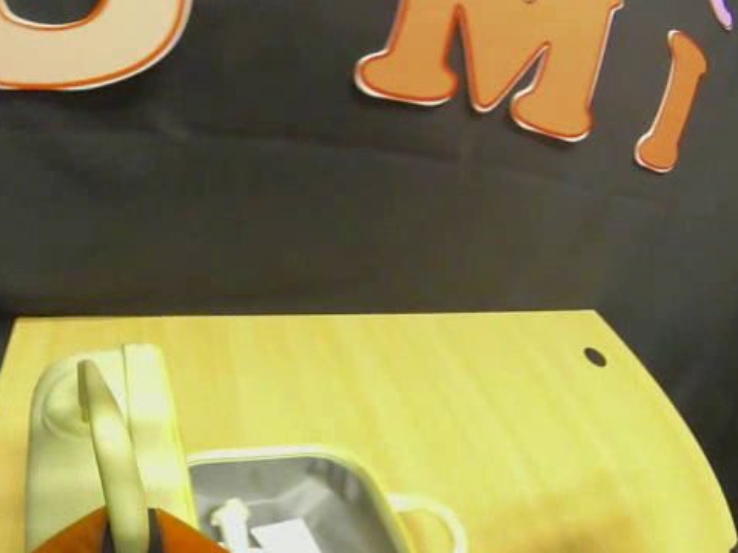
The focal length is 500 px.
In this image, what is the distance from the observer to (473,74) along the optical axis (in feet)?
1.630

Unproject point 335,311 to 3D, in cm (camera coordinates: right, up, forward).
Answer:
(-4.8, -5.6, 69.6)

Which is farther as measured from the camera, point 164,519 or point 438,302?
point 438,302

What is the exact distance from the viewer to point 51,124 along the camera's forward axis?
0.350m

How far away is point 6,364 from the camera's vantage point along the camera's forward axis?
427 millimetres

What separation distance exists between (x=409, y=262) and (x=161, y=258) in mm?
332

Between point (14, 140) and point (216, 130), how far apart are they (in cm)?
18.9

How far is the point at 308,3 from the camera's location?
14.82 inches

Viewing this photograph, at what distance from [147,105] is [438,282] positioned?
49.5 cm

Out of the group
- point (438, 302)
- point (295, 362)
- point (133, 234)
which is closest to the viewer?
point (133, 234)

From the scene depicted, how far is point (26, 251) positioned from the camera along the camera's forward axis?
42.7 centimetres

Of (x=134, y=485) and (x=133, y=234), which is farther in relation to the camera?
(x=133, y=234)

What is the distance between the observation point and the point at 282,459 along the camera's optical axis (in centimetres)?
37.3

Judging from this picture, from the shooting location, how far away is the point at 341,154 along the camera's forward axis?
0.512 metres

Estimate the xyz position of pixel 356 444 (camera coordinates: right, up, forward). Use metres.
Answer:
(-0.002, -0.201, 0.512)

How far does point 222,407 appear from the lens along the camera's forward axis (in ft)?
1.615

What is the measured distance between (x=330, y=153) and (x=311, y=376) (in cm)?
29.1

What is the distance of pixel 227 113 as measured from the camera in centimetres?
42.2

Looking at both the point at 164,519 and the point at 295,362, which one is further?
the point at 295,362

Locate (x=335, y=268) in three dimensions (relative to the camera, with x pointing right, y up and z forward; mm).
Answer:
(-43, 11, 635)

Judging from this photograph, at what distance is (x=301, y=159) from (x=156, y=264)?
212mm

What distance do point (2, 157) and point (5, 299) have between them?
0.217 meters

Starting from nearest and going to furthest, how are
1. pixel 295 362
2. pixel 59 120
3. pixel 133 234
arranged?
1. pixel 59 120
2. pixel 133 234
3. pixel 295 362
